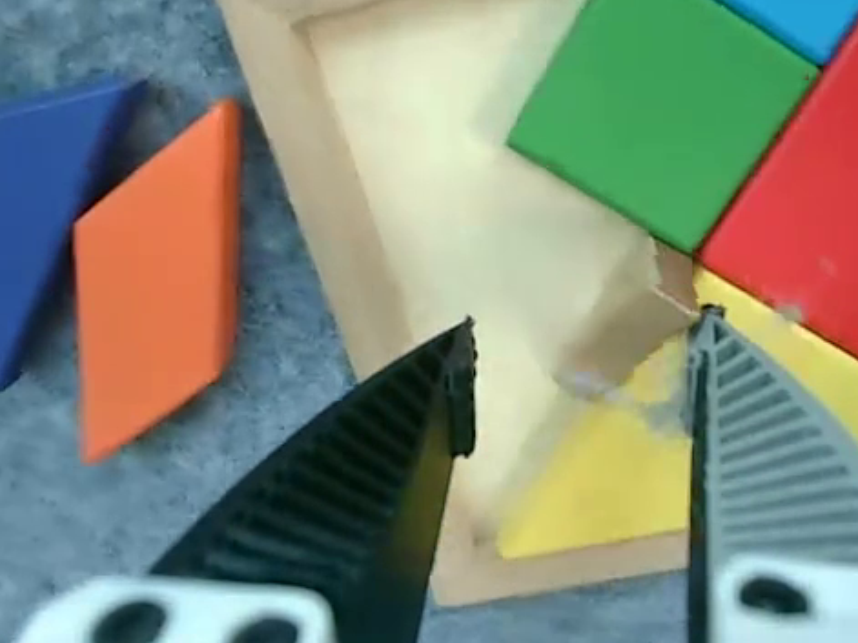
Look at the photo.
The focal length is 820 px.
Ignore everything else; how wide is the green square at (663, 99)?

About 3.5 cm.

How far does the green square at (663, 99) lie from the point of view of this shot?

About 12.4 cm.

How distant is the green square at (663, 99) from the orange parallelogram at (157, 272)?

About 8.8 cm.

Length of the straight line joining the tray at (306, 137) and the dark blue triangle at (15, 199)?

About 4.9 cm.

